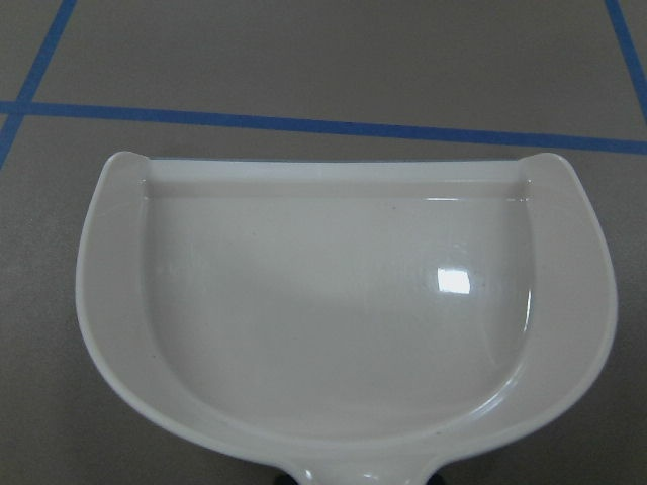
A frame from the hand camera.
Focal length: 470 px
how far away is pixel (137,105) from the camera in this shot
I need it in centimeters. approximately 29.0 centimeters
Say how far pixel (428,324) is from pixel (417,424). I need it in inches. approximately 1.8 inches
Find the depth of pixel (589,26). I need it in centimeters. approximately 33.2 centimeters
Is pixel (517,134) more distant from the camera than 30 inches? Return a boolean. false
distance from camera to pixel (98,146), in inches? approximately 10.9 inches
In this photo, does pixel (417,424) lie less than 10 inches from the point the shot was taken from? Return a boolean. true
